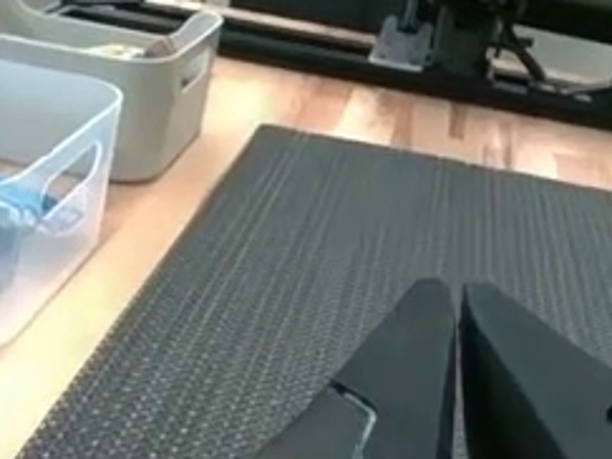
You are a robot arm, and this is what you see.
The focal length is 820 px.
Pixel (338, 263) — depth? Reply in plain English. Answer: Looks like 477 mm.
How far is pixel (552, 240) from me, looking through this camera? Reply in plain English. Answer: It's about 525 mm away.
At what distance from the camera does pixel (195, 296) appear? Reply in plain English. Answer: The camera is 438 mm from pixel (195, 296).
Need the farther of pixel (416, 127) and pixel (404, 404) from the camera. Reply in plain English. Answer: Pixel (416, 127) is deeper.
